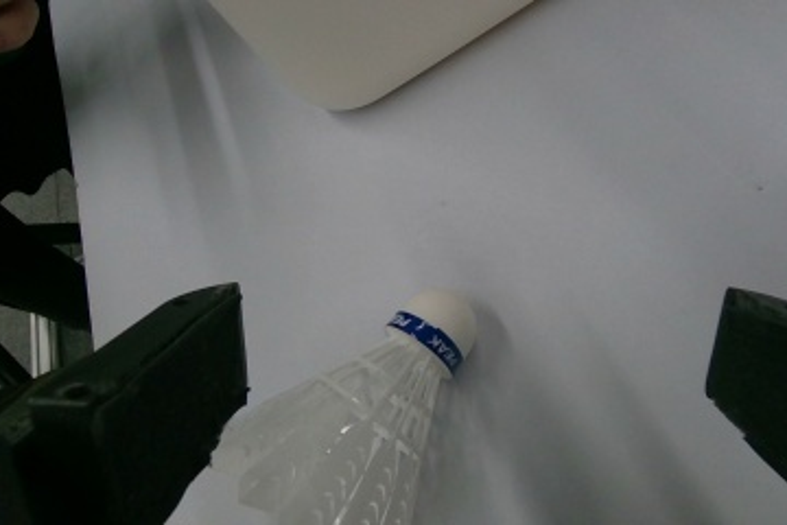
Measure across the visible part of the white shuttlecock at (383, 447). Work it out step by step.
Physical size ≈ 3.9 cm
Edges: (332, 373), (414, 491)
Size in the image = √((414 − 332)² + (491 − 373)²) = 144 px
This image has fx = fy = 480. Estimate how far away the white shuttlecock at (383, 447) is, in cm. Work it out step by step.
Distance = focal length × physical size ÷ size in the image = 480 × 3.9 ÷ 144 = 13.0 cm
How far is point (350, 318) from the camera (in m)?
0.18
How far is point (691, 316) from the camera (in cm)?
14.1
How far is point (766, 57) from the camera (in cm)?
16.3
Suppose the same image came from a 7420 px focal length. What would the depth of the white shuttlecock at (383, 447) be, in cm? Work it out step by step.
Distance = focal length × physical size ÷ size in the image = 7420 × 3.9 ÷ 144 = 201.0 cm
